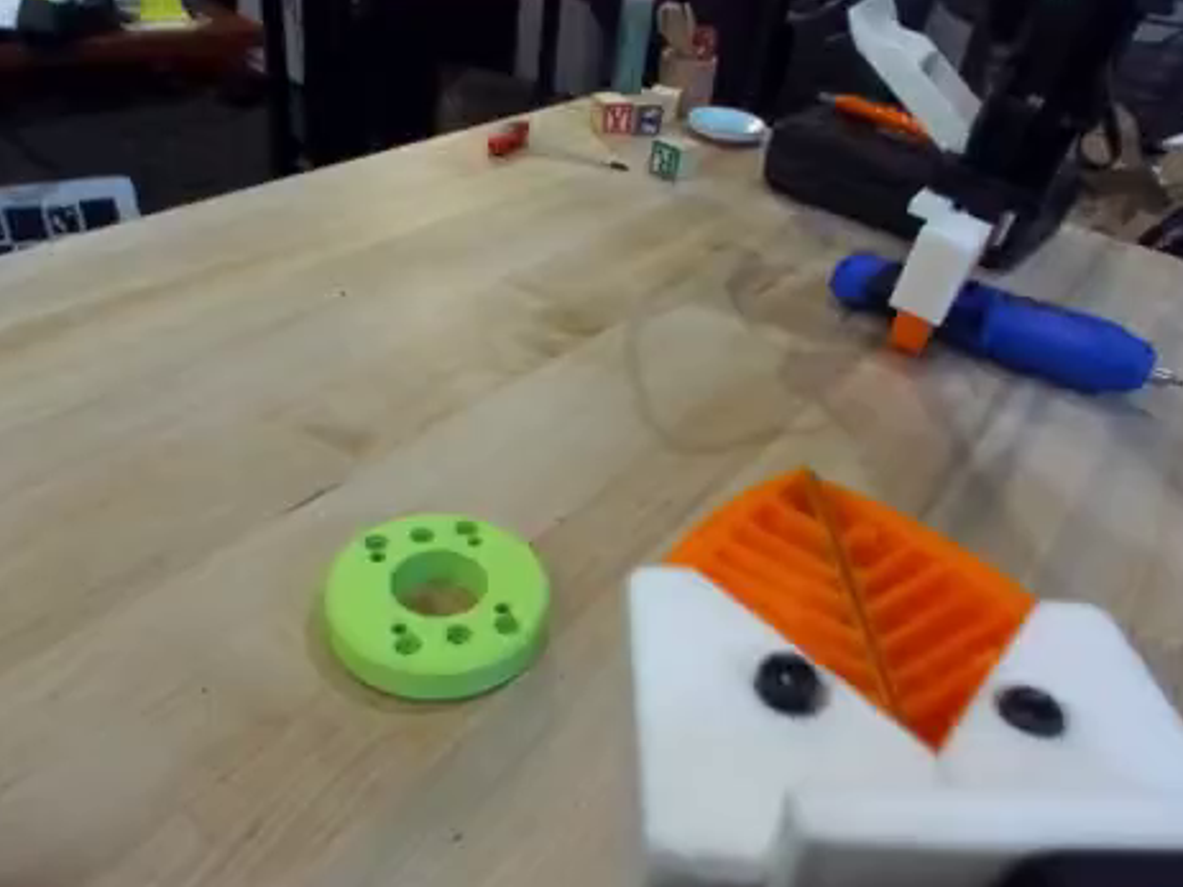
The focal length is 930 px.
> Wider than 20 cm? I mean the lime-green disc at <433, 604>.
no
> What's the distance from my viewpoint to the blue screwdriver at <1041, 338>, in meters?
Somewhere near 0.588 m.
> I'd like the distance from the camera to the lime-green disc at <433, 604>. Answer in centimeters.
I'd say 38.1 cm.
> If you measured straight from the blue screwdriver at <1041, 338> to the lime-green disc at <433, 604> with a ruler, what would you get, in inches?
Around 16.9 in.
